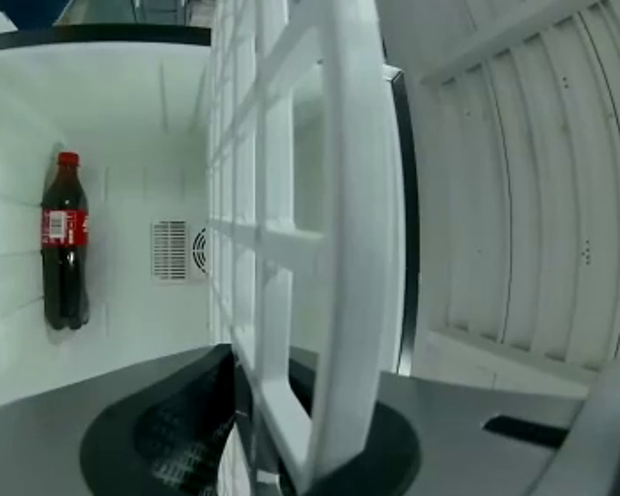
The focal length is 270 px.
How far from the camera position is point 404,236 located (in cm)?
26.2

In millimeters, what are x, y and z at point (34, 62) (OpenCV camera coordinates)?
(-218, -153, 113)

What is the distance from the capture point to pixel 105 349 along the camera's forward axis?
11.81 inches

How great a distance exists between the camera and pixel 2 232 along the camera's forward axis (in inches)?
6.12

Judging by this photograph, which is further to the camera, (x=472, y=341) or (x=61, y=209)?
(x=472, y=341)

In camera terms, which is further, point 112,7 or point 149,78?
point 112,7

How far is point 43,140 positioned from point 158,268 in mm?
235

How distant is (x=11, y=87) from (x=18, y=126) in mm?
58

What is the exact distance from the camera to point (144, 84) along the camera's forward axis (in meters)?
0.191

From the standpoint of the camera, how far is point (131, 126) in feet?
0.886

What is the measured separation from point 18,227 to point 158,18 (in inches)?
136.79

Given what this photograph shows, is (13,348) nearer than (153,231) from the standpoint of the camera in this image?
Yes

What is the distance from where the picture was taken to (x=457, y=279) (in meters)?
1.979

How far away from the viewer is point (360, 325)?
50 mm

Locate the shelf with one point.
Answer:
(286, 124)

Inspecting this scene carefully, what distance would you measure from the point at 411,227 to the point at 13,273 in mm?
421

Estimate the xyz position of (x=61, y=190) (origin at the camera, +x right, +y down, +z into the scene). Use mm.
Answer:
(-299, -66, 230)

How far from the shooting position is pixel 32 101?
0.154 meters
